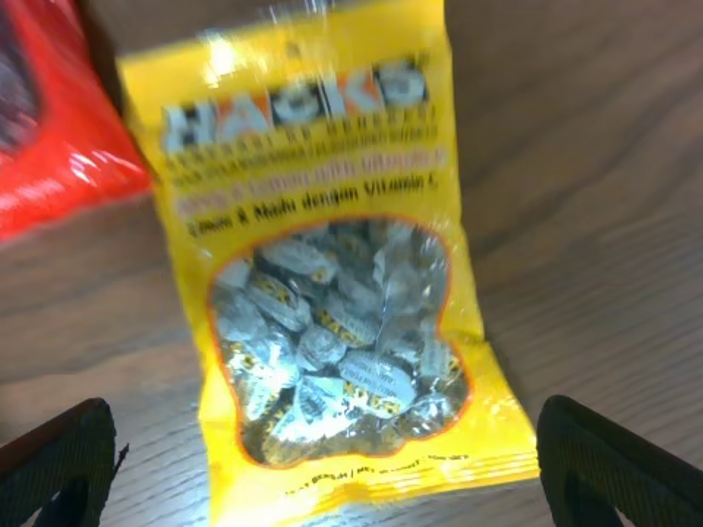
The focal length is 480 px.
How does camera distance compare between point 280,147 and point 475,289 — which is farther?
point 475,289

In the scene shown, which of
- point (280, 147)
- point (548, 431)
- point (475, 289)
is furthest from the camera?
point (475, 289)

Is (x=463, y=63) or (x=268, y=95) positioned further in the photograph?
(x=463, y=63)

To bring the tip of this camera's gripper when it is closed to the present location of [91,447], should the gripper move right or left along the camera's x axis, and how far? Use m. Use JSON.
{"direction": "left", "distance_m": 0.041}

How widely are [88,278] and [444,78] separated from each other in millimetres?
147

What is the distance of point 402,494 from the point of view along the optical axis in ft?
0.54

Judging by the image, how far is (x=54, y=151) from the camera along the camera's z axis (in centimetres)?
14.5

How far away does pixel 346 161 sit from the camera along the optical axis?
0.16 meters

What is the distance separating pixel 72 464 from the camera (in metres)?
0.08

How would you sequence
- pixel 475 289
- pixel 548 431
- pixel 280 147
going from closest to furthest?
pixel 548 431, pixel 280 147, pixel 475 289

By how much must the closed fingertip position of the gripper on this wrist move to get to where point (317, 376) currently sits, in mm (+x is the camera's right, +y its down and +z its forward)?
(-5, 3, 62)

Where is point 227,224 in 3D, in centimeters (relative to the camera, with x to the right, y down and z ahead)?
(-4.2, -1.3, 15.7)

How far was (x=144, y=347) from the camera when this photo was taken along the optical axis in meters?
0.17

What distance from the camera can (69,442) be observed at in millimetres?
77

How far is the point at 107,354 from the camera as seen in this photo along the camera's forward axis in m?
0.17

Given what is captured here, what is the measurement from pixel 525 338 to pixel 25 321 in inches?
7.33

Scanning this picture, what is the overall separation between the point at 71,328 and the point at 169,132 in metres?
0.08

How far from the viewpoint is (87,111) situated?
0.15 metres

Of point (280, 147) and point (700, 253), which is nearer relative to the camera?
point (280, 147)

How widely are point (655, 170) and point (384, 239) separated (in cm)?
11.2

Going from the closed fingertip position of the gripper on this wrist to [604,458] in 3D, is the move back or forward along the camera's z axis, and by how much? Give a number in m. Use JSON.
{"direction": "back", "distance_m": 0.019}

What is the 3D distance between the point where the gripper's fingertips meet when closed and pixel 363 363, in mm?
65

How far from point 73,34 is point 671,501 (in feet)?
0.65

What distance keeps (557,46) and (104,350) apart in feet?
0.68

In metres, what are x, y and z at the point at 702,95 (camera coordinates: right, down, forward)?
(0.135, -0.065, 0.191)

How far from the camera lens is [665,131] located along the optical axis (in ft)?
0.62

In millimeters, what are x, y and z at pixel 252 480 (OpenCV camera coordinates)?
(-33, 73, 158)
